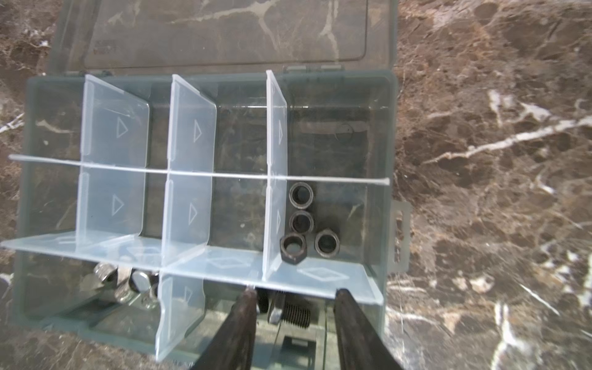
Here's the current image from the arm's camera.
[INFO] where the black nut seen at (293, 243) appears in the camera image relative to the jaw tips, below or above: above
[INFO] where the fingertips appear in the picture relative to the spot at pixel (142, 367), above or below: above
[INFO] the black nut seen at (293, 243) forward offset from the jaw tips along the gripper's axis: 7.0cm
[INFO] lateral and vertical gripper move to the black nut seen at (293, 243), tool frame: left 0.3cm, down 3.0cm
